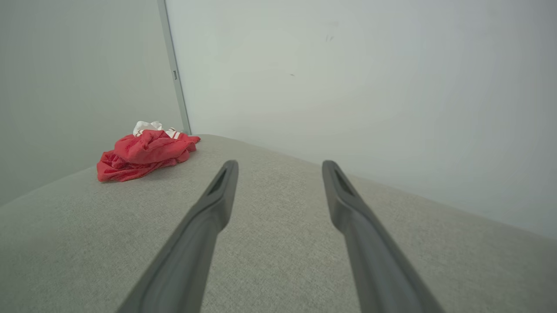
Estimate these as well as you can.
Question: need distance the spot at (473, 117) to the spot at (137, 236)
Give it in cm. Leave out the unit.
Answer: 60.2

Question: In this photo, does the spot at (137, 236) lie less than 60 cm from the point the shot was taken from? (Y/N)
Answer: Y

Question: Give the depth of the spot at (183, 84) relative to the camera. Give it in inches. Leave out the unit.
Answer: 37.8

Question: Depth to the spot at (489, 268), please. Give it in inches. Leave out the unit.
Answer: 8.3

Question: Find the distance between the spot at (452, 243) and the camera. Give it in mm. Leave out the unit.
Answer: 244

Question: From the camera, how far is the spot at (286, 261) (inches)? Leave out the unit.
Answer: 8.9

